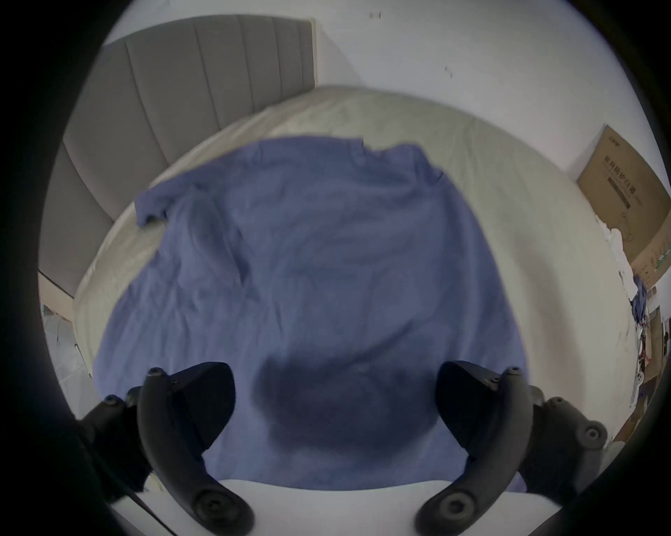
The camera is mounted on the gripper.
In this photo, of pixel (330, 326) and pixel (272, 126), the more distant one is pixel (272, 126).
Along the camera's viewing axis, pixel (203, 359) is 0.12 meters out.
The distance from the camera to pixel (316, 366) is 0.12 meters.
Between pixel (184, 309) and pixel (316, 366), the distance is 0.12 meters.
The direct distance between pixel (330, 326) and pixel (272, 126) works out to 0.41 meters.
